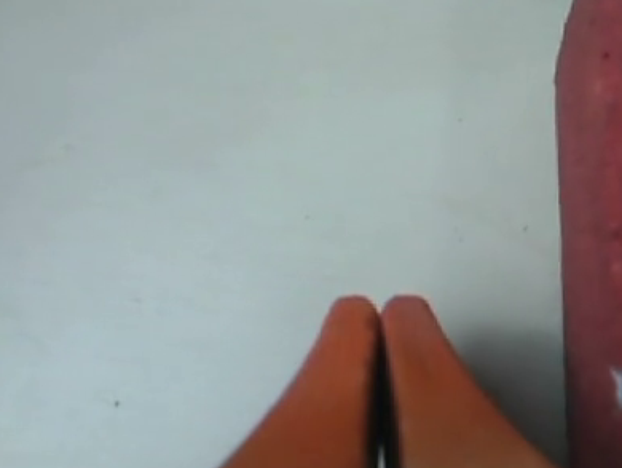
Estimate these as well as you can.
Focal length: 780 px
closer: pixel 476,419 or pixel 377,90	pixel 476,419
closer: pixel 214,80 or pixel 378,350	pixel 378,350
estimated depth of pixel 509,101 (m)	0.16
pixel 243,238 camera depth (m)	0.16
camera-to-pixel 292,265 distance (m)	0.16
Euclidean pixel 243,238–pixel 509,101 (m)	0.06
